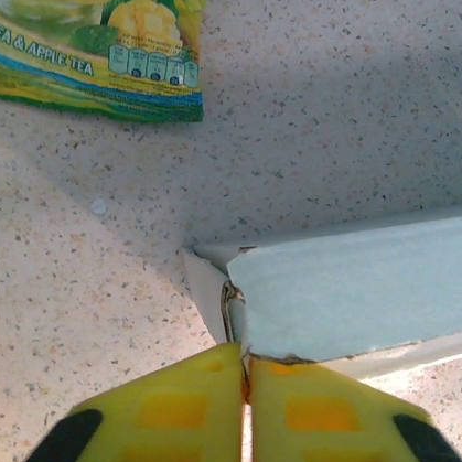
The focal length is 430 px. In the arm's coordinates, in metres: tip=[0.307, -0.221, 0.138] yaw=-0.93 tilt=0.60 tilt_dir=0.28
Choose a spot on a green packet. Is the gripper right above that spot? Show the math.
Green packet: at (76, 29)
Where the gripper would land: (191, 300)
Error right in the image ≈ -0.054 m
Error up in the image ≈ 0.119 m
Image right, in the arm's axes = (cos(yaw), sin(yaw)) = (cos(-0.93), sin(-0.93)) = (0.598, -0.802)
Image up, in the arm's axes = (-sin(yaw), cos(yaw)) = (0.802, 0.598)
Move = error right × image right + error up × image up = -0.054 × (0.598, -0.802) + 0.119 × (0.802, 0.598) = (0.063, 0.114) m
Goal = tip + move = (0.307, -0.221) + (0.063, 0.114) = (0.370, -0.107) m
Distance to move = √(0.063² + 0.114²) = 0.130 m
Lined up (within 0.02 m)? 0.130 ≥ 0.02, so no
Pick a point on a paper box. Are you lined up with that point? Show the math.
Paper box: at (387, 294)
Where the gripper would land: (191, 300)
Error right in the image ≈ 0.031 m
Error up in the image ≈ 0.015 m
Image right, in the arm's axes = (cos(yaw), sin(yaw)) = (cos(-0.93), sin(-0.93)) = (0.598, -0.802)
Image up, in the arm's axes = (-sin(yaw), cos(yaw)) = (0.802, 0.598)
Move = error right × image right + error up × image up = 0.031 × (0.598, -0.802) + 0.015 × (0.802, 0.598) = (0.031, -0.016) m
Goal = tip + move = (0.307, -0.221) + (0.031, -0.016) = (0.338, -0.237) m
Distance to move = √(0.031² + (-0.016)²) = 0.035 m
Lined up (within 0.02 m)? 0.035 ≥ 0.02, so no
